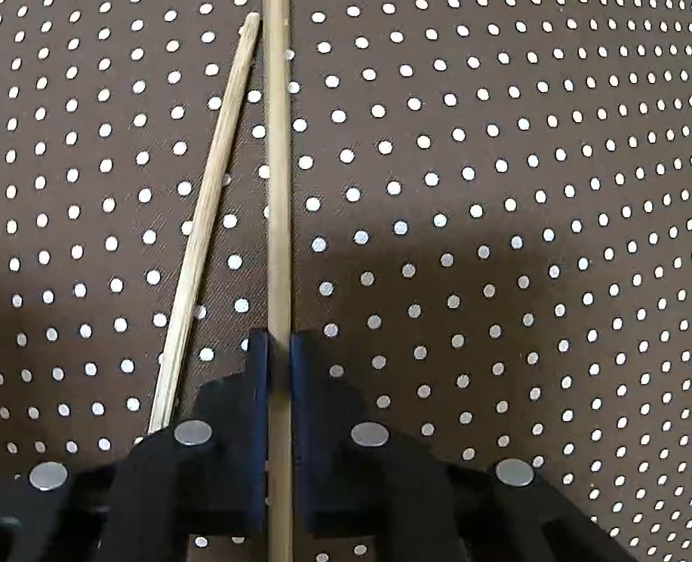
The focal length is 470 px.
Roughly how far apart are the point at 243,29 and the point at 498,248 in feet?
0.318

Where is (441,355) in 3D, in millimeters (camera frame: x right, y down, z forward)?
(26, 21, 126)

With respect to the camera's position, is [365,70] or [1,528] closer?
[1,528]

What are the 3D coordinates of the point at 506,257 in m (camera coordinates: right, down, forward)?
(0.046, -0.006, 0.128)

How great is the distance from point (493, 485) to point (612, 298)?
9.1 centimetres

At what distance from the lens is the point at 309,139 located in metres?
0.121

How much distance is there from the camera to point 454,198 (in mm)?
126

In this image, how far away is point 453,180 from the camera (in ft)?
0.414

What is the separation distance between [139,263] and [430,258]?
79mm

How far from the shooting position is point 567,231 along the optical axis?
13.1 cm

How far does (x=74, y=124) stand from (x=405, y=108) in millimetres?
97

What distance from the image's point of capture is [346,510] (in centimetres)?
6.8

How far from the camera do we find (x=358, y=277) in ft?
0.403

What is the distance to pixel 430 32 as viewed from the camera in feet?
0.414

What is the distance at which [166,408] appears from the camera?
0.377ft

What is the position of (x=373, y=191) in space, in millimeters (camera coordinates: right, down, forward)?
(8, -24, 123)

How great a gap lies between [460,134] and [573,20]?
70 millimetres

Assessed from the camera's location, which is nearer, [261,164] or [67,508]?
[67,508]

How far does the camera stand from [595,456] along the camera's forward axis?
0.133 meters

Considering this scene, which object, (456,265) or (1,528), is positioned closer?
(1,528)

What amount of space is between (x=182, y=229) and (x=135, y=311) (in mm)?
26
